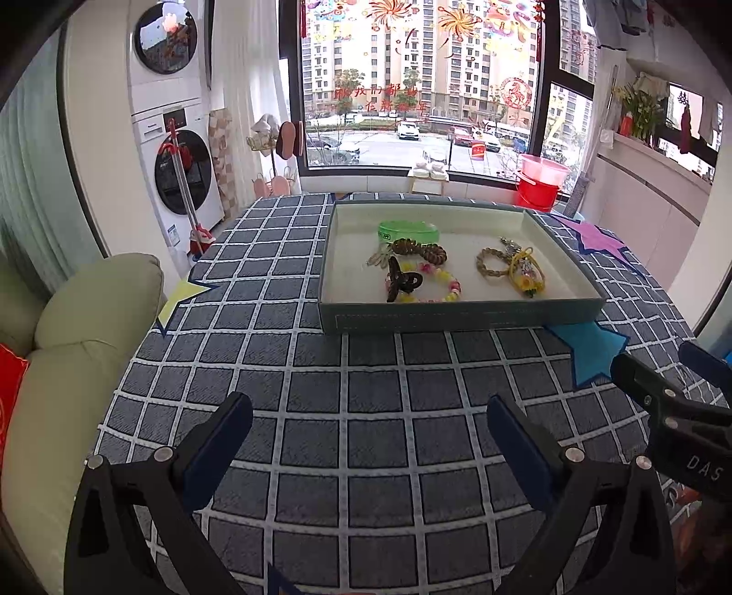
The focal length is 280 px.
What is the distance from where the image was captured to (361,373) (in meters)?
0.204

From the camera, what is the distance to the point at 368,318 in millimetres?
218

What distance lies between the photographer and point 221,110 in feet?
4.053

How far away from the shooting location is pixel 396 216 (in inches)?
14.27

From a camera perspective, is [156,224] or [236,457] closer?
[236,457]

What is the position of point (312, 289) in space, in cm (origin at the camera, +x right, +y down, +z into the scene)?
(-5.6, -2.3, 27.4)

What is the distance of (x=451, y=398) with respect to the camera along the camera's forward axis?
188 millimetres

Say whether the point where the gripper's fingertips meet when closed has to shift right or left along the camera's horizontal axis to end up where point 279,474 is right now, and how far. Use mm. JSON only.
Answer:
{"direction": "left", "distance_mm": 55}

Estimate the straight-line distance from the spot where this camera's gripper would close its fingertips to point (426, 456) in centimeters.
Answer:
7.0

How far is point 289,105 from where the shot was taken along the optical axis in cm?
151.3

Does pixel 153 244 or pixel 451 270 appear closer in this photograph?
pixel 451 270

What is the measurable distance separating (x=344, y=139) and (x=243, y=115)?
75.3cm

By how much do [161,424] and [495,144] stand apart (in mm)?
2263

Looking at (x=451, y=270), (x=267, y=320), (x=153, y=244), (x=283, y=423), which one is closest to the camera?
(x=283, y=423)

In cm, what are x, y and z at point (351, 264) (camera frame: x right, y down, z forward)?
(-1.9, -5.2, 30.0)

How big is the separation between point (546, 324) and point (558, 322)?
0.054 ft

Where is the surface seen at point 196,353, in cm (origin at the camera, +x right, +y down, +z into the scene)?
(-15.2, 3.5, 21.3)

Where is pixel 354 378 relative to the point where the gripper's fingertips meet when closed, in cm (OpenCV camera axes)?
(-1.0, 1.2, 7.0)

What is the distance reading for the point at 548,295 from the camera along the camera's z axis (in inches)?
10.49

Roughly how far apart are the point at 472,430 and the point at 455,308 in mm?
93

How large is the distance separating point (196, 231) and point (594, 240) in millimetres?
1416

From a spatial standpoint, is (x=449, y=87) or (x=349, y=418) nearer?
(x=349, y=418)

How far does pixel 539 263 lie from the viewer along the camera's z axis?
31.4 centimetres

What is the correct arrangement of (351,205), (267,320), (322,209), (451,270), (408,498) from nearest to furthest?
(408,498)
(267,320)
(451,270)
(351,205)
(322,209)

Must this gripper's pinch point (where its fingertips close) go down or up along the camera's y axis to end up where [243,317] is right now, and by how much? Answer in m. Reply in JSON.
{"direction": "up", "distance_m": 0.030}

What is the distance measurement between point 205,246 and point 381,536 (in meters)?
1.339

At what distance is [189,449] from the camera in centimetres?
6.4
